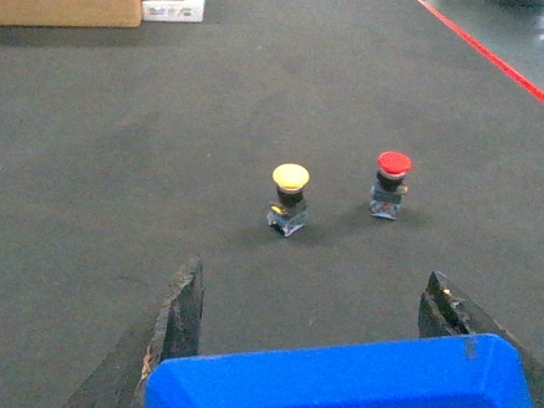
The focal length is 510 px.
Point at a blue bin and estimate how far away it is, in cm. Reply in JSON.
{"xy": [443, 401], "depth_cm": 5.8}
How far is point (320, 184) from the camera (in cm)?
67.3
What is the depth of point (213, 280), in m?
0.525
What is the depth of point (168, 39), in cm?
109.4
